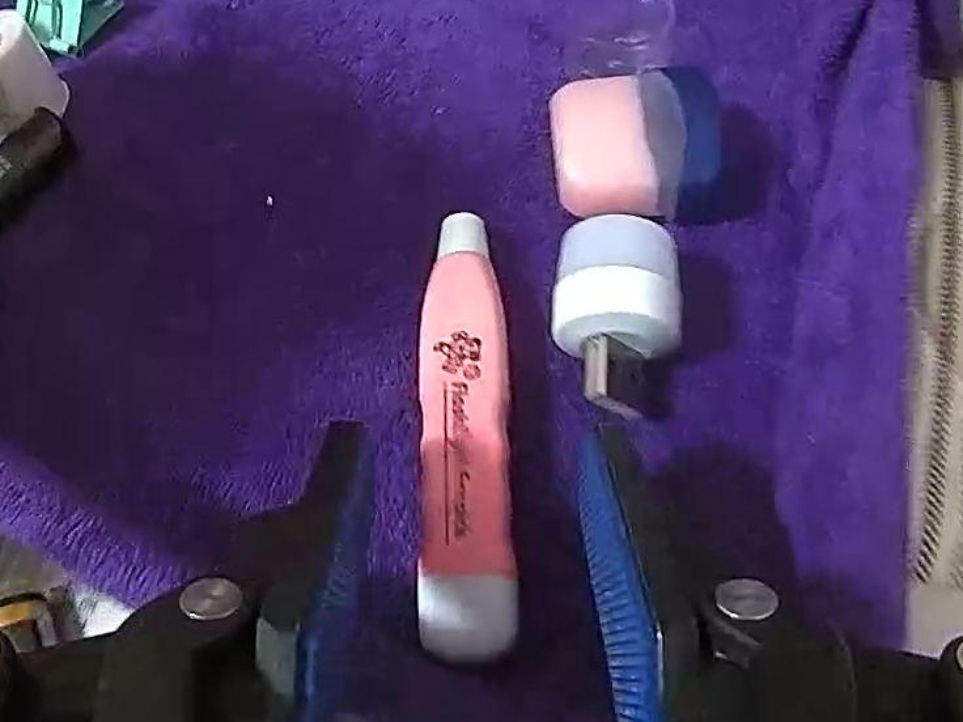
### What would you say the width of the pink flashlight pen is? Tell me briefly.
It's about 1.5 cm across.

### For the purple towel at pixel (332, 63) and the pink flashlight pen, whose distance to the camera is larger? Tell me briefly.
The purple towel is farther.

